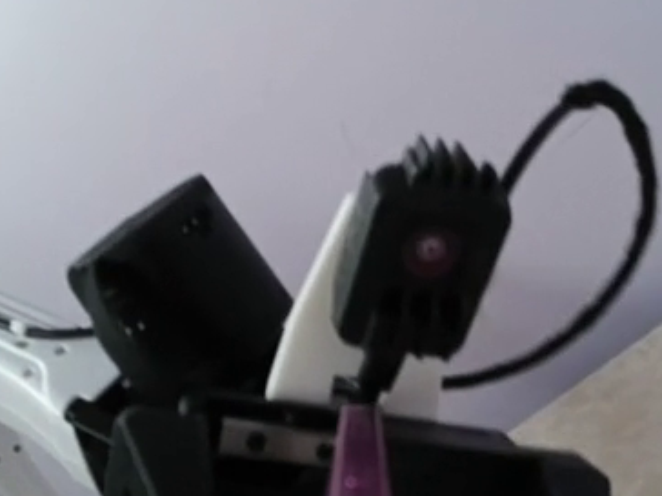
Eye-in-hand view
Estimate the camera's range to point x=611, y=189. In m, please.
0.816 m
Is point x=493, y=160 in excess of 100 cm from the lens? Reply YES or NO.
NO
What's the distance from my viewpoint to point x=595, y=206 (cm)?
81.8 cm
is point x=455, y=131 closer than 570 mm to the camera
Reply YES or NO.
NO
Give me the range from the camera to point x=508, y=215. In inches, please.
8.8 in
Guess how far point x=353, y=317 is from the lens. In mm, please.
236 mm
